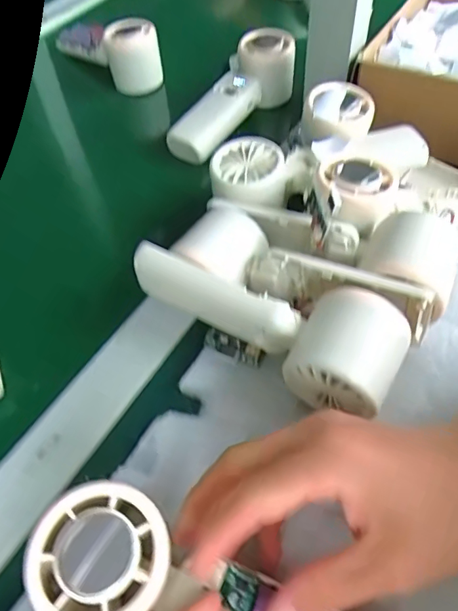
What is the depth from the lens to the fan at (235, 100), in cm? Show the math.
Edges: (291, 34), (188, 163)
Actual size across the view ≈ 16.0 cm
Size in pixels = √((291 - 188)² + (163 - 34)²) = 165 px
Focal length ≈ 470 px
Depth = focal length × actual size / size in pixels = 470 × 16.0 / 165 = 45.6 cm
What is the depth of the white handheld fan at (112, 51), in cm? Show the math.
Edges: (56, 46), (159, 46)
Actual size across the view ≈ 11.7 cm
Size in pixels = 159 - 56 = 103 px
Depth = focal length × actual size / size in pixels = 470 × 11.7 / 103 = 53.4 cm
